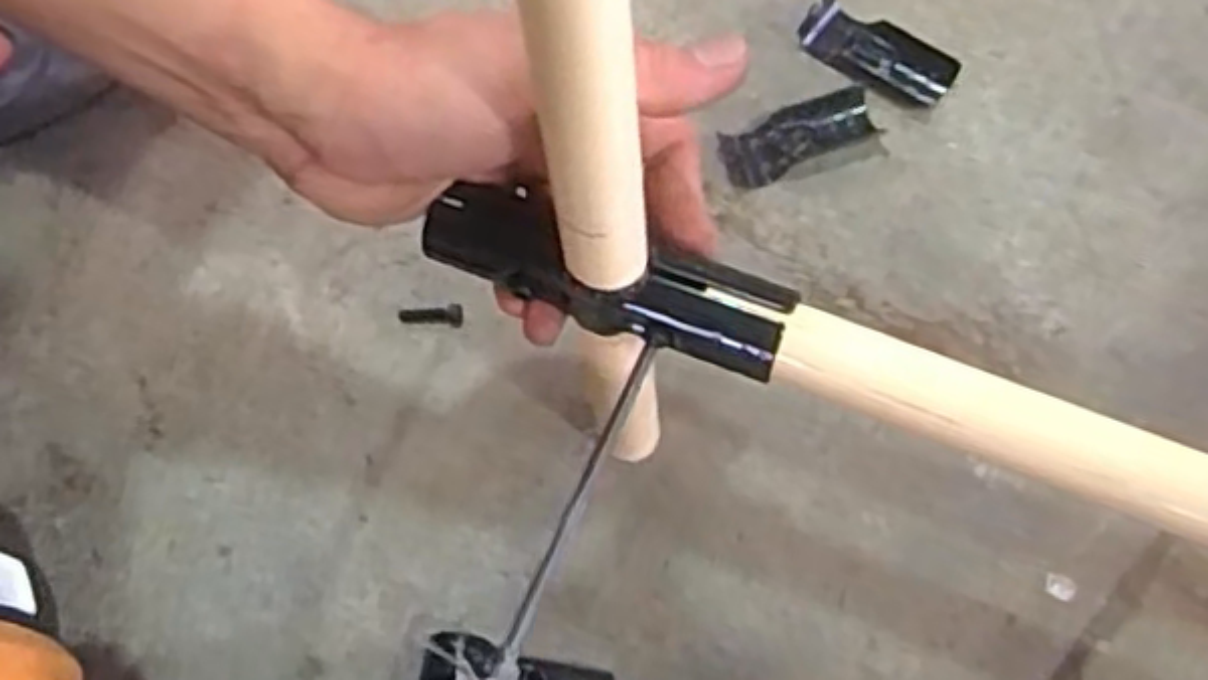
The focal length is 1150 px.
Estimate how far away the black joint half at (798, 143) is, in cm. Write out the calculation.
Opposite edges: (723, 167), (867, 109)
Actual size ~ 7.9 cm
Apparent size = sqrt((867 - 723)**2 + (167 - 109)**2) = 155 px
Depth = focal length * actual size / apparent size = 1150 * 7.9 / 155 = 58.6 cm
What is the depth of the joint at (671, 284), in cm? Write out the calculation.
Opposite edges: (427, 207), (781, 341)
Actual size ~ 13.2 cm
Apparent size = sqrt((781 - 427)**2 + (341 - 207)**2) = 379 px
Depth = focal length * actual size / apparent size = 1150 * 13.2 / 379 = 40.1 cm
